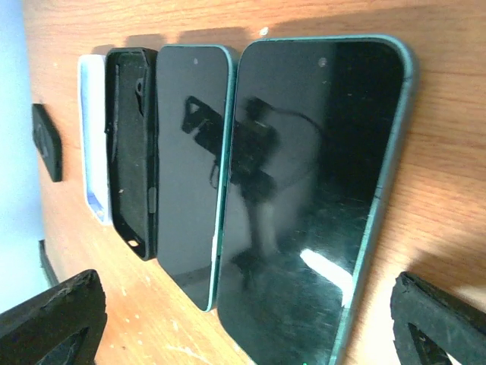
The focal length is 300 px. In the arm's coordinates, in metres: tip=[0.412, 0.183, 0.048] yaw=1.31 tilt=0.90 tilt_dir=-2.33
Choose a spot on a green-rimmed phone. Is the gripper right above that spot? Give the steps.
Green-rimmed phone: at (311, 198)
Spot straight below the gripper: (299, 261)
Gap right in the image ≈ 0.006 m
Gap up in the image ≈ 0.024 m
Image right, in the arm's axes = (cos(yaw), sin(yaw)) = (cos(1.31), sin(1.31)) = (0.258, 0.966)
Image up, in the arm's axes = (-sin(yaw), cos(yaw)) = (-0.966, 0.258)
Move = gap right · image right + gap up · image up = 0.006 · (0.258, 0.966) + 0.024 · (-0.966, 0.258) = (-0.022, 0.012) m
Target = tip + move = (0.412, 0.183) + (-0.022, 0.012) = (0.390, 0.195) m
Distance to move = √((-0.022)² + 0.012²) = 0.025 m
Lined up (within 0.02 m)? 0.025 ≥ 0.02, so no
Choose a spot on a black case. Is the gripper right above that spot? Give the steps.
Black case: at (132, 151)
Spot straight below the gripper: (299, 261)
Gap right in the image ≈ -0.158 m
Gap up in the image ≈ 0.043 m
Image right, in the arm's axes = (cos(yaw), sin(yaw)) = (cos(1.31), sin(1.31)) = (0.258, 0.966)
Image up, in the arm's axes = (-sin(yaw), cos(yaw)) = (-0.966, 0.258)
Move = gap right · image right + gap up · image up = -0.158 · (0.258, 0.966) + 0.043 · (-0.966, 0.258) = (-0.082, -0.142) m
Target = tip + move = (0.412, 0.183) + (-0.082, -0.142) = (0.330, 0.041) m
Distance to move = √((-0.082)² + (-0.142)²) = 0.164 m
Lined up (within 0.02 m)? 0.164 ≥ 0.02, so no
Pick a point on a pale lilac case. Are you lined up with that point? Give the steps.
Pale lilac case: at (91, 144)
Spot straight below the gripper: (299, 261)
Gap right in the image ≈ -0.264 m
Gap up in the image ≈ 0.051 m
Image right, in the arm's axes = (cos(yaw), sin(yaw)) = (cos(1.31), sin(1.31)) = (0.258, 0.966)
Image up, in the arm's axes = (-sin(yaw), cos(yaw)) = (-0.966, 0.258)
Move = gap right · image right + gap up · image up = -0.264 · (0.258, 0.966) + 0.051 · (-0.966, 0.258) = (-0.117, -0.242) m
Target = tip + move = (0.412, 0.183) + (-0.117, -0.242) = (0.295, -0.059) m
Distance to move = √((-0.117)² + (-0.242)²) = 0.269 m
Lined up (within 0.02 m)? 0.269 ≥ 0.02, so no
